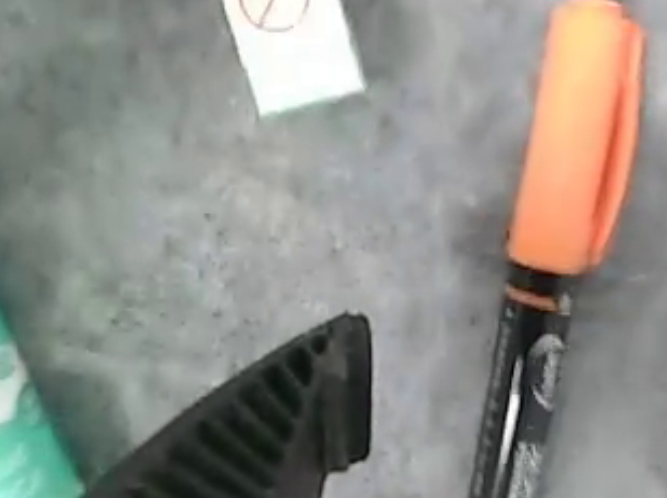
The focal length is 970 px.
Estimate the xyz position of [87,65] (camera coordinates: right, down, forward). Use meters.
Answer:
(-0.037, -0.028, 0.152)

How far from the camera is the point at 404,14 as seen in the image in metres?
0.148

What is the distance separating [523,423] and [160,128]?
7.2 centimetres

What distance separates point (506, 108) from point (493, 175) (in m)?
0.011

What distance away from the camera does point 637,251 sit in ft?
0.499

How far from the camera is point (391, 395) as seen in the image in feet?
0.519

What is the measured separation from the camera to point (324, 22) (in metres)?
0.134

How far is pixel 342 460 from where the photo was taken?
4.41 inches

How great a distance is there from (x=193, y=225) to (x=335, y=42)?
0.039m

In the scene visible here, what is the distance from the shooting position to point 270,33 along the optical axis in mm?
135

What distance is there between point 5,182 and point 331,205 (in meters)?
0.049

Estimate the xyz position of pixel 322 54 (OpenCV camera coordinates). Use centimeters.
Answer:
(-0.2, -2.7, 13.4)

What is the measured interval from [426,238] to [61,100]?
0.195 ft

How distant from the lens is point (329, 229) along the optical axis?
15.4cm

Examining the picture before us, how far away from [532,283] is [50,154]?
0.076m

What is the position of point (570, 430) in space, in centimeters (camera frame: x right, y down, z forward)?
(3.9, 3.0, 15.7)

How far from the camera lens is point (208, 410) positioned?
4.10 inches

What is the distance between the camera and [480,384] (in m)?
0.157
